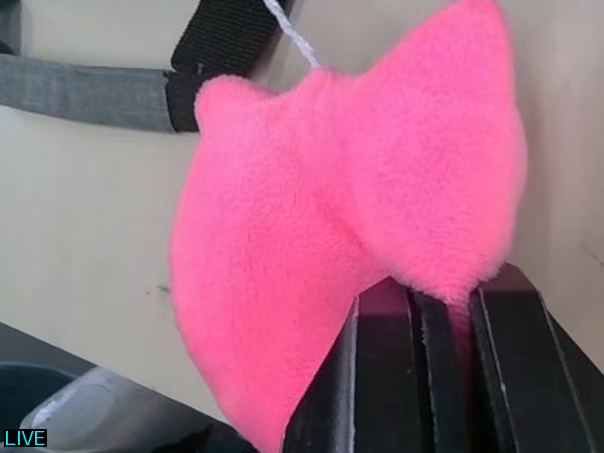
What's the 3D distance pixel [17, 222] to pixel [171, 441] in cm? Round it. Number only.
22
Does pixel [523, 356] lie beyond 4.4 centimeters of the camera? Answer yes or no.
yes
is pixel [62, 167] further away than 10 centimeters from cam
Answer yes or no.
yes
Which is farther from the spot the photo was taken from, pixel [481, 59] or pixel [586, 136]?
pixel [586, 136]
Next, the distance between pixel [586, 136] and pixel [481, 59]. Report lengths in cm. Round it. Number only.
4
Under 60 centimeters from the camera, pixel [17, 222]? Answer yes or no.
yes
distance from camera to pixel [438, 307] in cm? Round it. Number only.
7
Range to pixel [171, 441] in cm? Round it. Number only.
41
